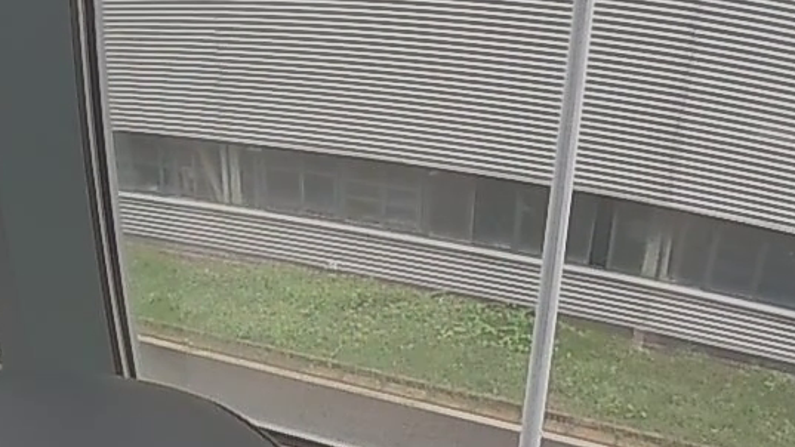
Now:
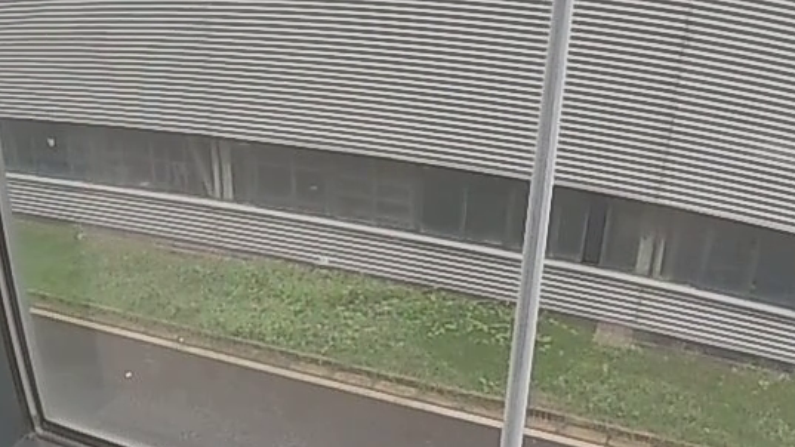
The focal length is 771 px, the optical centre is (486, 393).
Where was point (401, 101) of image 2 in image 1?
[510, 105]
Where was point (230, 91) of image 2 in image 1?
[350, 93]
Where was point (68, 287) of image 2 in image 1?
[175, 271]
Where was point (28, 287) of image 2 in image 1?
[133, 272]
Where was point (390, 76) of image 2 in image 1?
[500, 83]
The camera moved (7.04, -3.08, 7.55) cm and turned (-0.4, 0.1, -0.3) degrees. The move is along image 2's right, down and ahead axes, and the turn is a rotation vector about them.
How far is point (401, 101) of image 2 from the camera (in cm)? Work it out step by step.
In image 1: (510, 105)
Lens distortion: too large to triangulate
Depth by eye ≈ 46.7 cm
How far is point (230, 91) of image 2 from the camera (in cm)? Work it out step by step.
In image 1: (350, 93)
Lens distortion: too large to triangulate
Depth by eye ≈ 49.6 cm
